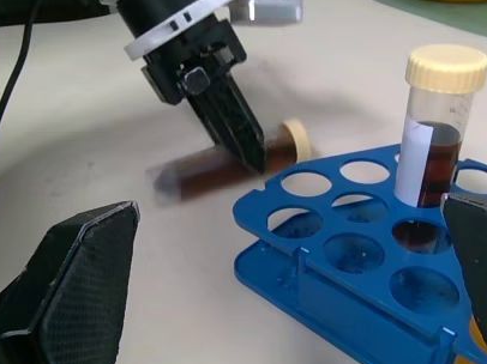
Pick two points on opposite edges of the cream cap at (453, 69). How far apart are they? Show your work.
Physical size ≈ 3.1 cm
Edges: (408, 65), (485, 72)
Size in the image = √((485 - 408)² + (72 - 65)²) = 77 px
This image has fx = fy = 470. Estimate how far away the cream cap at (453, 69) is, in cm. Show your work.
Distance from the camera = focal length · physical size / size in the image = 470 · 3.1 / 77 = 18.9 cm
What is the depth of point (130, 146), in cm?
37.9
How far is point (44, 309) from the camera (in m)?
0.062
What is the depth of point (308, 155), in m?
0.330
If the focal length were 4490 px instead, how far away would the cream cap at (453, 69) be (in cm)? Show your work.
Distance from the camera = focal length · physical size / size in the image = 4490 · 3.1 / 77 = 180.8 cm
